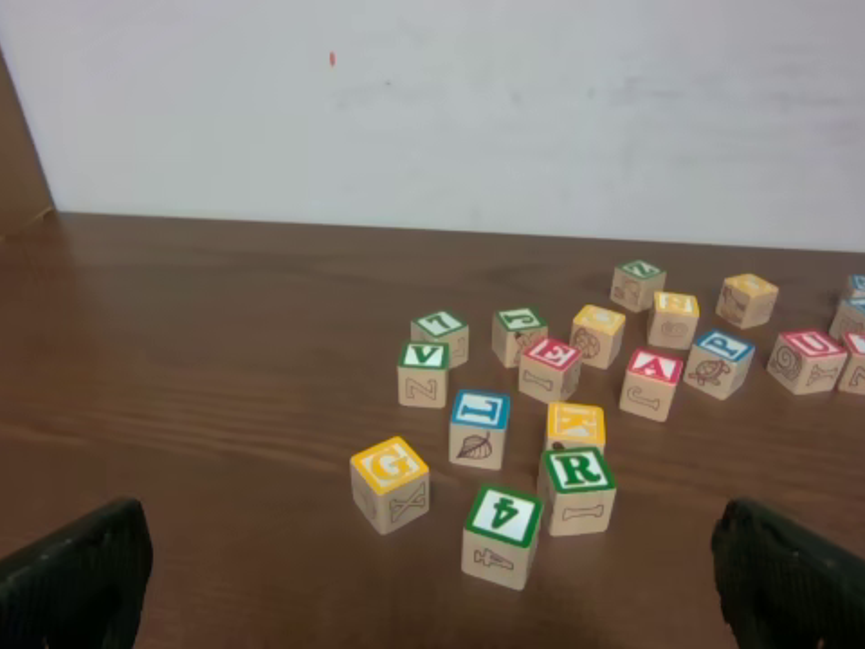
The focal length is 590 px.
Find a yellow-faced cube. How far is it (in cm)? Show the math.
Location: (750, 294)
Edges: (722, 293), (771, 309)
Apparent span = sqrt((771 - 722)^2 + (309 - 293)^2) = 52 px
Real span ≈ 3.8 cm
Distance from the camera = focal length * real span / apparent span = 590 * 3.8 / 52 = 43.1 cm
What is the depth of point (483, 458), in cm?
32.6
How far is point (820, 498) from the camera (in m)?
0.31
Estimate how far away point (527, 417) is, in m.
0.37
